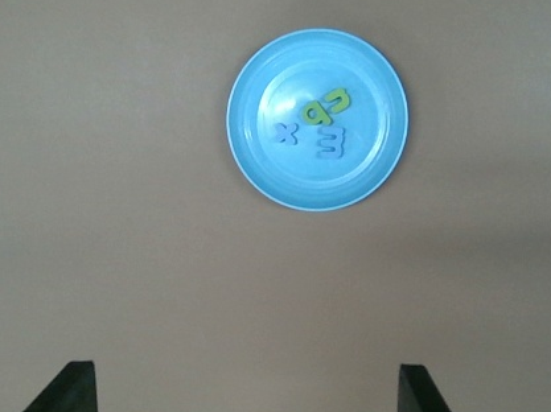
(1) Please check if the blue plate's width goes beyond 80 mm. Answer yes or no.
Solution: Yes
(2) Report the depth value at the blue plate.
Solution: 574 mm
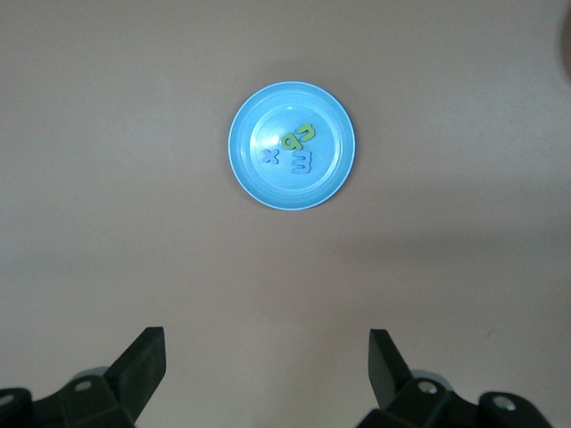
(3) Report the depth value at the blue plate.
Solution: 552 mm
